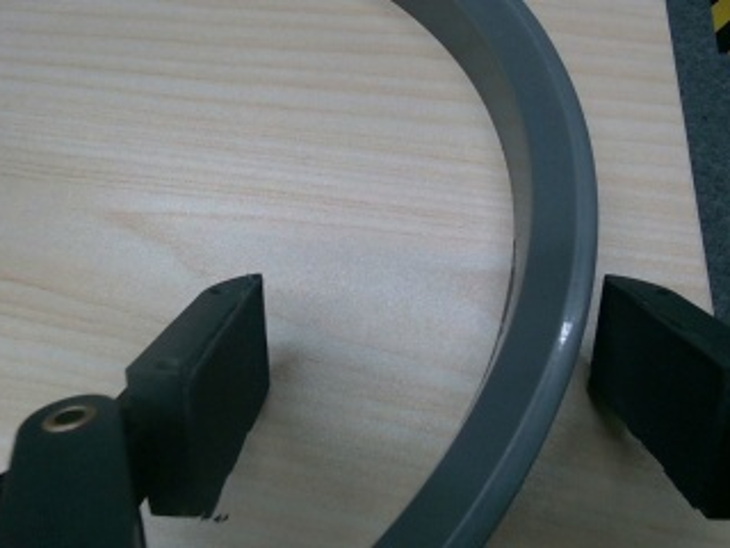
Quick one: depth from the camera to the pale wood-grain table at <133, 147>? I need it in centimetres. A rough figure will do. 14 centimetres.
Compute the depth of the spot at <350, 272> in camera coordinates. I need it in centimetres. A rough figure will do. 12 centimetres.
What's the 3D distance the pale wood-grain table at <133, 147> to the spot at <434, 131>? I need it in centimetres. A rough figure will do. 8 centimetres.
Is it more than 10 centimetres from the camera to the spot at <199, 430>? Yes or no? No.
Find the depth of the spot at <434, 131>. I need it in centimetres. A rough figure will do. 14 centimetres.
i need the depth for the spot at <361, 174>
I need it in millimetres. 130 millimetres.
